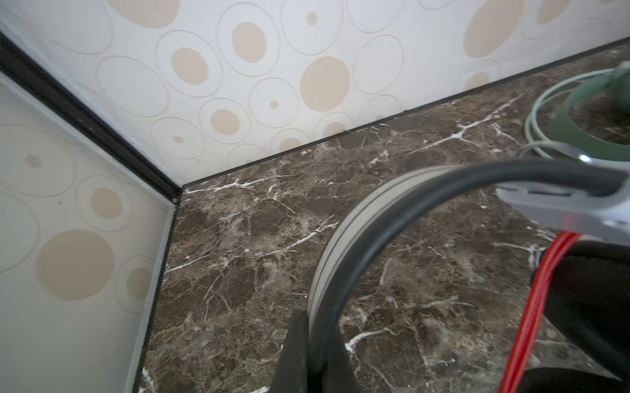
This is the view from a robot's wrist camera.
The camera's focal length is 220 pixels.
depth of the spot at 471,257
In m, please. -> about 0.306 m
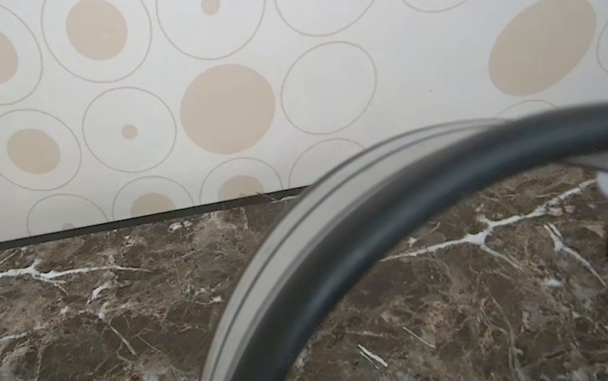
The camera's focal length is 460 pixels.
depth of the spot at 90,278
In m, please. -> about 0.456 m
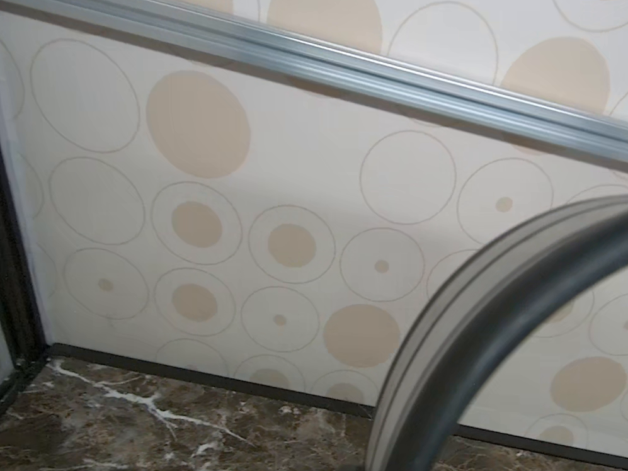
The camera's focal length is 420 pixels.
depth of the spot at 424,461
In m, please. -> about 0.062 m
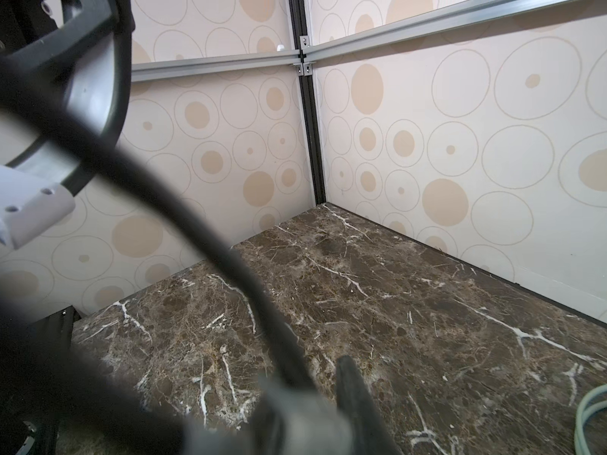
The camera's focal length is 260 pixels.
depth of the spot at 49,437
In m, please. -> about 0.377 m
